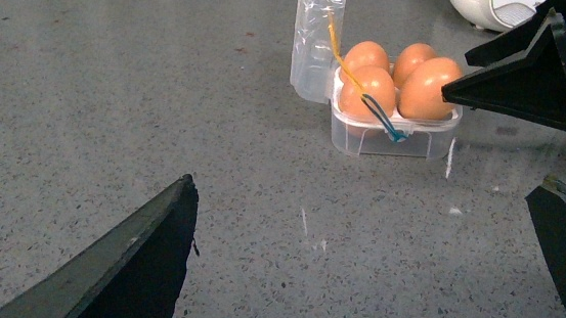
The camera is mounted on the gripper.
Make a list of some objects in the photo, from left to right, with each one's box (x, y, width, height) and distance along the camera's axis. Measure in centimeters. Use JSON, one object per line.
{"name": "clear plastic egg carton", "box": [331, 67, 132, 93], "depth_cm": 30.0}
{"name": "brown egg", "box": [339, 65, 56, 57], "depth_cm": 29.1}
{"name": "brown egg", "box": [340, 41, 50, 41], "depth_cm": 32.7}
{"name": "brown egg", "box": [392, 43, 45, 45], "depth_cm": 33.0}
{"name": "brown egg", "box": [398, 57, 65, 63], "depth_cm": 29.7}

